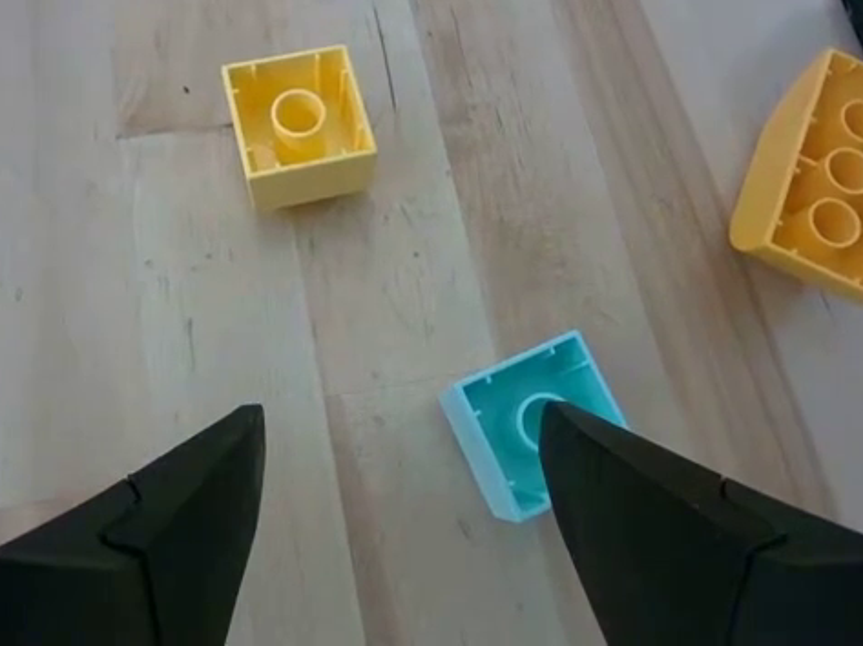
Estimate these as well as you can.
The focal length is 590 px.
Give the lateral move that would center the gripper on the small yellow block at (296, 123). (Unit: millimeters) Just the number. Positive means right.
-25

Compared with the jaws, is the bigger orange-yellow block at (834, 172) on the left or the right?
right

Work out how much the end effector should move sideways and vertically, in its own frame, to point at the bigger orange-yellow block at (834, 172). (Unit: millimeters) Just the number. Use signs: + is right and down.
[114, -40]

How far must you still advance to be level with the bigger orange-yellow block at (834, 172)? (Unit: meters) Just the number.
0.060

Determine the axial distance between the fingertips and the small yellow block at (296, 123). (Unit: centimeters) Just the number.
5.8

